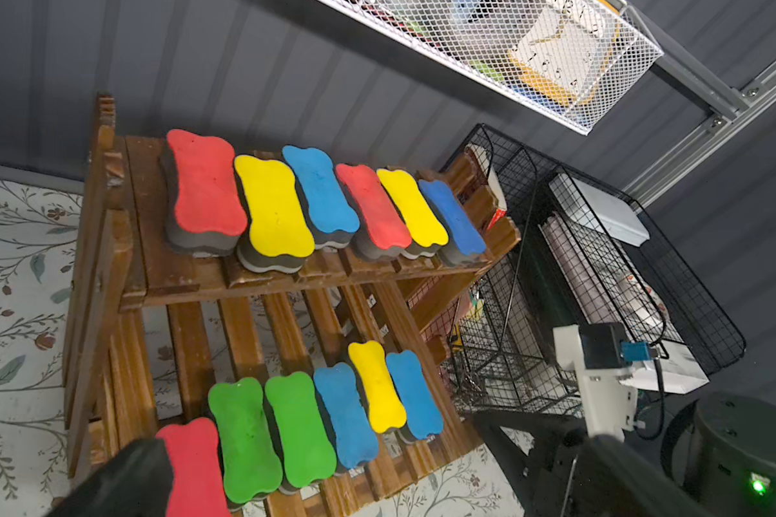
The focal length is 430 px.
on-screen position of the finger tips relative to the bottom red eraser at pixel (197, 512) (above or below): above
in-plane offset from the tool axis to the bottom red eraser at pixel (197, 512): 8.5 cm to the left, then 13.6 cm down
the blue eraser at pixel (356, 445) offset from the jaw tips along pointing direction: 12.9 cm
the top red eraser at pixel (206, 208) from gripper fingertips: 16.9 cm
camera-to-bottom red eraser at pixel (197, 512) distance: 21.9 cm
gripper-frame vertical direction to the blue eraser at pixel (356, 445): down
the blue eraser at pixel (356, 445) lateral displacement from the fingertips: 0.7 cm to the left
